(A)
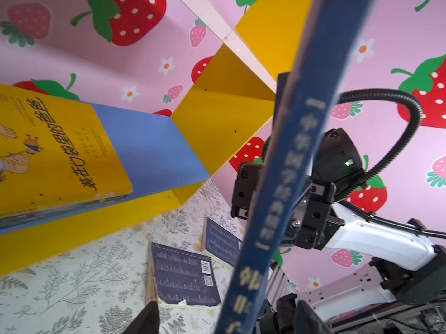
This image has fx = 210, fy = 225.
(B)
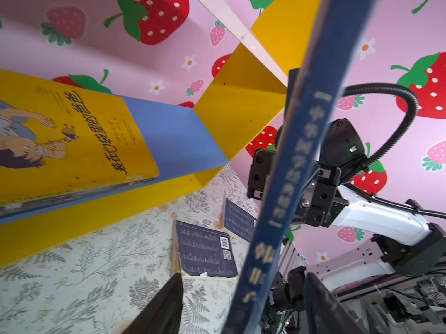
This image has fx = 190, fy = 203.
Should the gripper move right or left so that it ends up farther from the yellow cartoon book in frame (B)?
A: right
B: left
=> A
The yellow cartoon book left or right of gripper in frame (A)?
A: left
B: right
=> A
